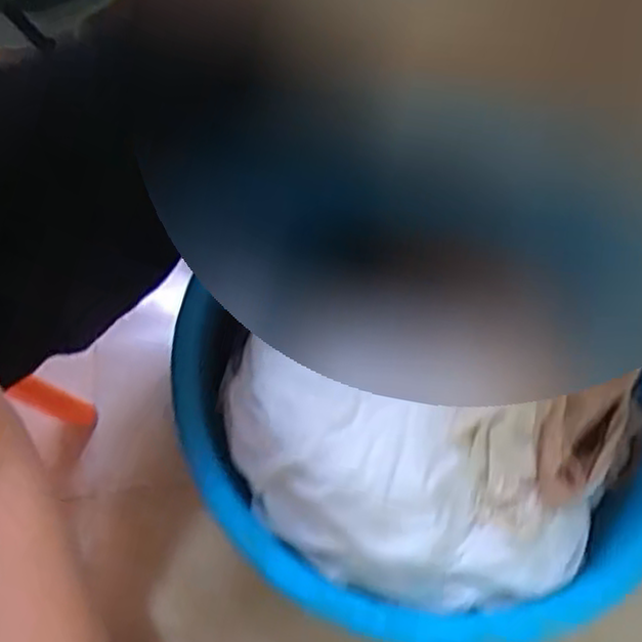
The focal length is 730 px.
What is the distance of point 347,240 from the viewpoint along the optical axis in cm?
82.3

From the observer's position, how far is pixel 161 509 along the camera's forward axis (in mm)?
827

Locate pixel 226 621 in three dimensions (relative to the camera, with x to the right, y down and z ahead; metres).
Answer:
(-0.098, 0.305, 0.802)

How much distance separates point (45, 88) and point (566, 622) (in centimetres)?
83.1

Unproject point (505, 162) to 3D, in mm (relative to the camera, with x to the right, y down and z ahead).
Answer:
(165, -143, 635)

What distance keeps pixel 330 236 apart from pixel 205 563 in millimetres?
379

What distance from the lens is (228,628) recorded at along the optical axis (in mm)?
799

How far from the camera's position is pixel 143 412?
82.7 cm

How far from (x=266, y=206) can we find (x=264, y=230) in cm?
3.0

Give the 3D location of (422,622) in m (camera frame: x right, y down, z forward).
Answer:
(0.084, 0.245, 0.641)

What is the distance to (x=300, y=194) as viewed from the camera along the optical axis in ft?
2.692

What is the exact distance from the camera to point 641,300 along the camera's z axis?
2.149 feet

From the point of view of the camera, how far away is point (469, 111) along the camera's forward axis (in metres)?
0.631

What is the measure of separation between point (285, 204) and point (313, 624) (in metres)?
0.447

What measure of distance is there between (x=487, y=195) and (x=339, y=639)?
1.544 ft

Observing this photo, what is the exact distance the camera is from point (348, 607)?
25.68 inches

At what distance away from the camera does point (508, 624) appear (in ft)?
2.067
